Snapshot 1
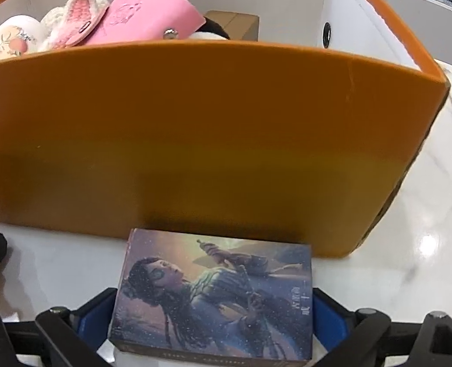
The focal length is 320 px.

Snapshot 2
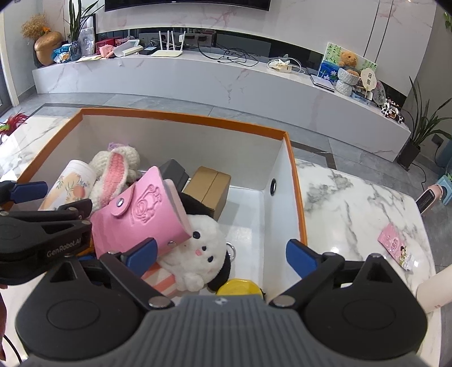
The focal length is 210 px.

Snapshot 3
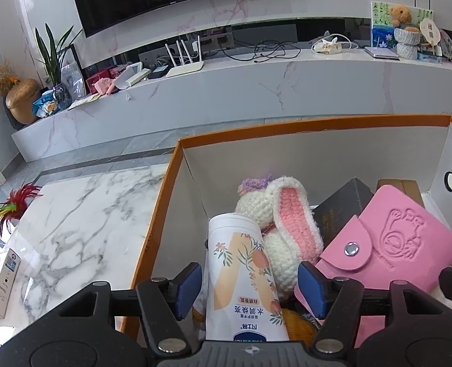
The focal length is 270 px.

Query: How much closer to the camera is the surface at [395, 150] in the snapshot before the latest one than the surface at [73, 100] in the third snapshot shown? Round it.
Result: 40 centimetres
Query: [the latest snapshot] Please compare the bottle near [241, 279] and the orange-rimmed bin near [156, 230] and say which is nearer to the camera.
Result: the bottle
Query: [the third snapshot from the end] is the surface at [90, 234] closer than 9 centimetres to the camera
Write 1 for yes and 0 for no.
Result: 0
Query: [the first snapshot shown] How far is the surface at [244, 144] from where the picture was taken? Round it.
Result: 11 centimetres
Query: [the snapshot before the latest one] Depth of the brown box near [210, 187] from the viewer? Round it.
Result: 24 centimetres
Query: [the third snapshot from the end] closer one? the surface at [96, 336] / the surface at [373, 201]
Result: the surface at [96, 336]
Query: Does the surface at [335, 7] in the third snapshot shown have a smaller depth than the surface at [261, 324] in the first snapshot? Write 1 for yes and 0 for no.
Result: 0
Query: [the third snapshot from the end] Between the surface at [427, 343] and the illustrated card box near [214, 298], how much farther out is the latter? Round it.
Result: 5 centimetres
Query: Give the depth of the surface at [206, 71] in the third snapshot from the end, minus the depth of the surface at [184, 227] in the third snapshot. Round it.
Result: -14 centimetres
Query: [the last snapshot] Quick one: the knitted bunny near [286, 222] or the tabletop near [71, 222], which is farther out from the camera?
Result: the tabletop
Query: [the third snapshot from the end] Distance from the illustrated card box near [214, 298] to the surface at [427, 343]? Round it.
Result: 8 centimetres
